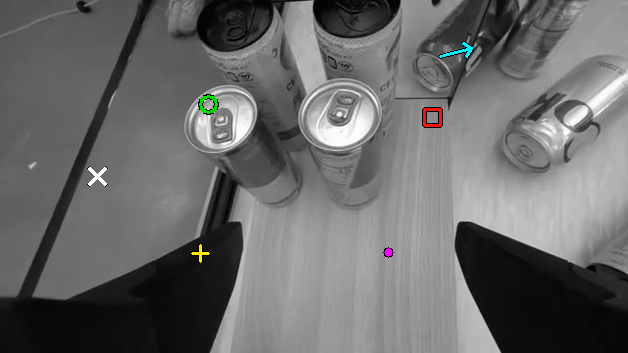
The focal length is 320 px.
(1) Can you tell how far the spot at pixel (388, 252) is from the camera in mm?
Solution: 287
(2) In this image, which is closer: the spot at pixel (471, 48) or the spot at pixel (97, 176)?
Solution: spot at pixel (471, 48)
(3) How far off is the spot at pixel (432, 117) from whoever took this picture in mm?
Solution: 327
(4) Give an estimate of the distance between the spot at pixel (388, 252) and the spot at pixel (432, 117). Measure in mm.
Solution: 147
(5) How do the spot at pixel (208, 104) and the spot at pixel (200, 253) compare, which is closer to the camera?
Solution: spot at pixel (200, 253)
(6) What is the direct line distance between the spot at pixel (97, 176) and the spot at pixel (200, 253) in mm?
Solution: 1720
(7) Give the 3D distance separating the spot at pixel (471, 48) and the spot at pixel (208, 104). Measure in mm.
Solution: 213
